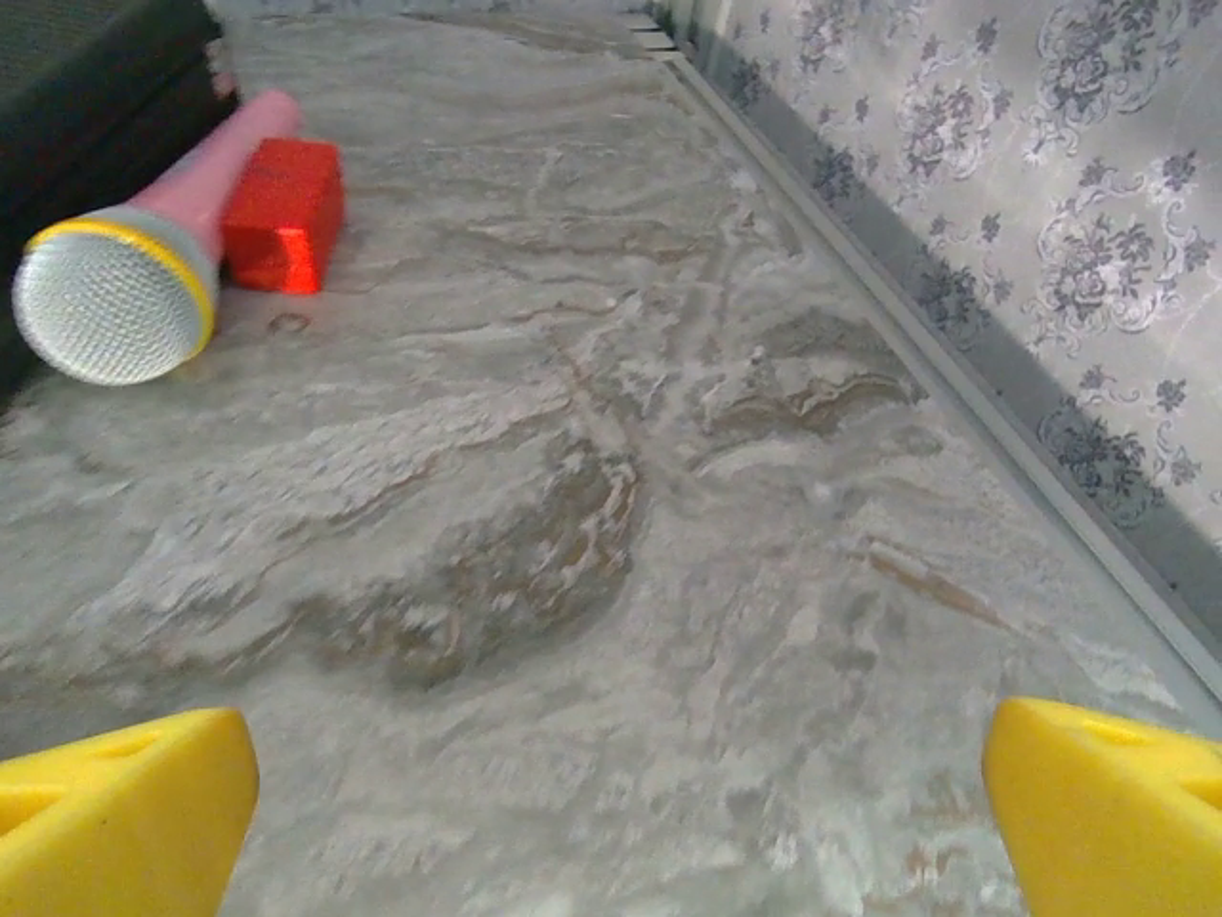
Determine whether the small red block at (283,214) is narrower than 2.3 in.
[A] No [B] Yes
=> B
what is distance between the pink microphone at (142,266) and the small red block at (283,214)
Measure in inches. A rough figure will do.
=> 2 in
